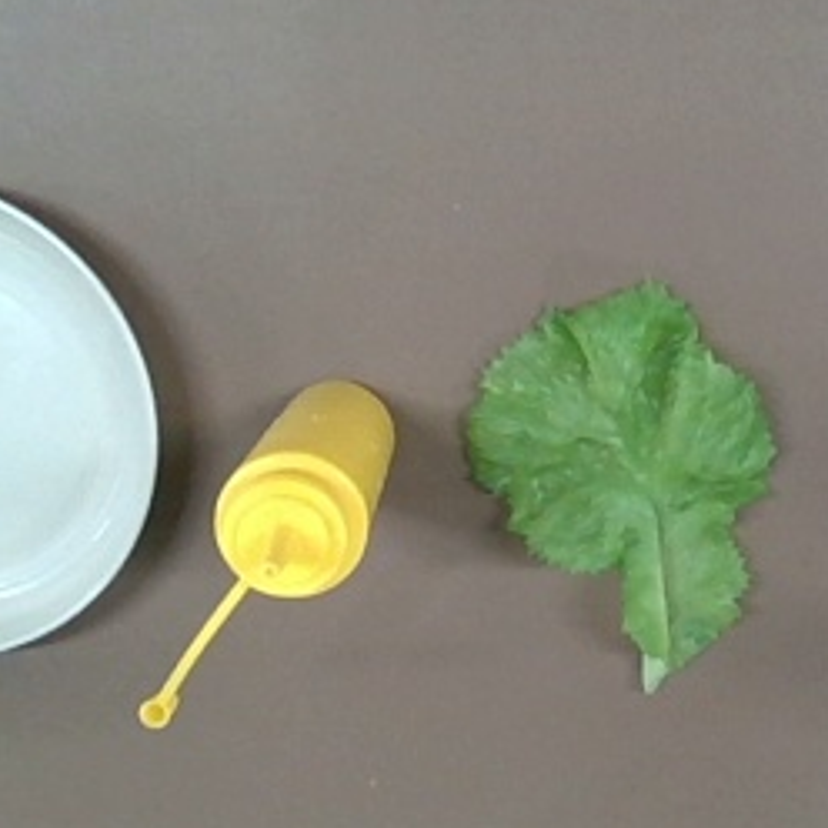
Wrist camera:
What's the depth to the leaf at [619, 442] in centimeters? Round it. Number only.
51
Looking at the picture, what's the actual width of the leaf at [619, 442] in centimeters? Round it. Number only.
14
